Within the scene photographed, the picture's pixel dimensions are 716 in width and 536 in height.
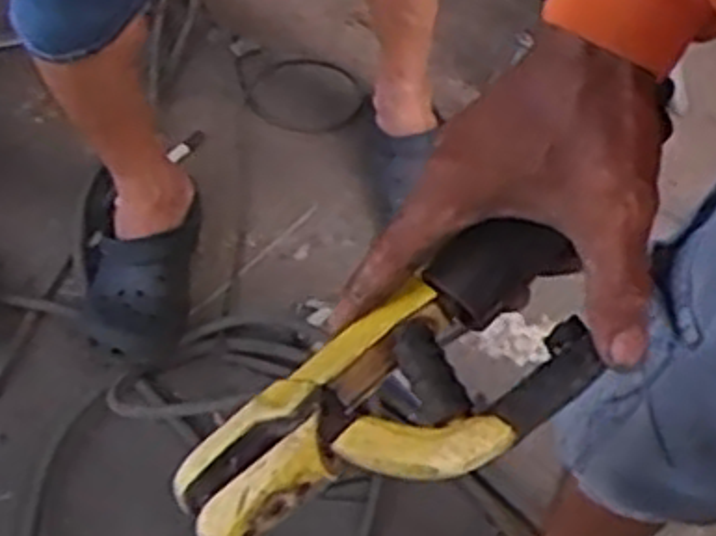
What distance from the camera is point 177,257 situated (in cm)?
121.6

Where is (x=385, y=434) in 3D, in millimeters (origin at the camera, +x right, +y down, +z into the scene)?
(11, 61, 408)

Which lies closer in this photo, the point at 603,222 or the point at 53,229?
the point at 603,222

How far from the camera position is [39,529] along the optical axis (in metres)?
1.151

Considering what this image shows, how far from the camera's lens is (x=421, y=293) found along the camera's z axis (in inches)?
17.21

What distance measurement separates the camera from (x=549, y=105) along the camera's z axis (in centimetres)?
39.3

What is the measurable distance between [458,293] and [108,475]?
83.9cm

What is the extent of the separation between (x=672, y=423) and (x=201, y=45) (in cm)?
99.3

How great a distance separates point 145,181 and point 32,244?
0.619 ft

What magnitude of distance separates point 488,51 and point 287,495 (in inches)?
46.31

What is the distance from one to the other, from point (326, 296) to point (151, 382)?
0.214 meters

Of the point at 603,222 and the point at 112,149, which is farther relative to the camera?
the point at 112,149

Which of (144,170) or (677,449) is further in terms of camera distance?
(144,170)

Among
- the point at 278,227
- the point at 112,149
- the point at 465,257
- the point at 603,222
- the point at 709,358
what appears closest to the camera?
the point at 603,222

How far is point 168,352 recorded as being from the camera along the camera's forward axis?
1.211 m

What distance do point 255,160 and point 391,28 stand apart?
286 millimetres

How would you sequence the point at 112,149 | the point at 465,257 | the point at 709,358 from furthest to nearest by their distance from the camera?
the point at 112,149, the point at 709,358, the point at 465,257

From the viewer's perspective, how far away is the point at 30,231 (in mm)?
1316

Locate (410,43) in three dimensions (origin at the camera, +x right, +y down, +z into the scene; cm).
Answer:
(5.7, -24.6, 120.0)

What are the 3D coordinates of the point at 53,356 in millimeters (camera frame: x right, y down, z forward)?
(-329, 95, 1232)

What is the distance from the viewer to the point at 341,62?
1.494 metres

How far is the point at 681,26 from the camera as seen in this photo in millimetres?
394

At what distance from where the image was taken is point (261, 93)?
4.698ft
